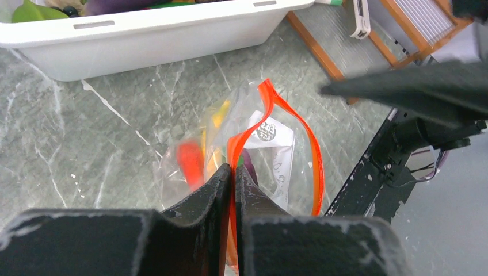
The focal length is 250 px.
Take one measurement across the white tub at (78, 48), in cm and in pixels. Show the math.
Physical size ≈ 35.0 cm
Opposite edges: (22, 53), (274, 28)
Size in the image = √((274 - 22)² + (53 - 28)²) = 253 px
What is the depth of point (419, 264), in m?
0.452
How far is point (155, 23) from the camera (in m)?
0.272
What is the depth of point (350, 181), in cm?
46.2
